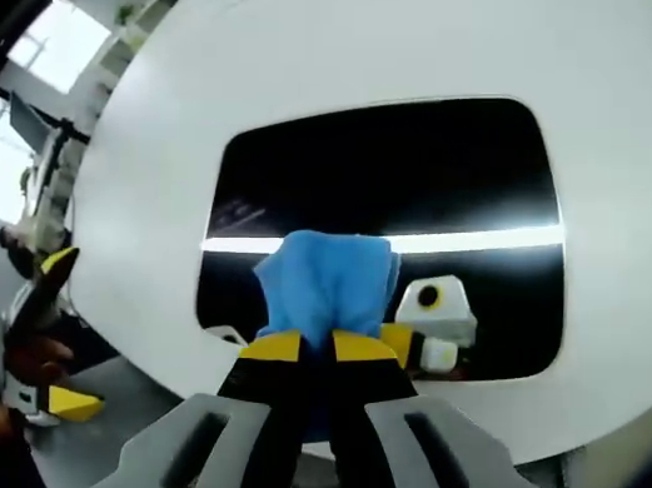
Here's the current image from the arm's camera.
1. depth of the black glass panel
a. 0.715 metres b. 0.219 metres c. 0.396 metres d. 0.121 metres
d. 0.121 metres
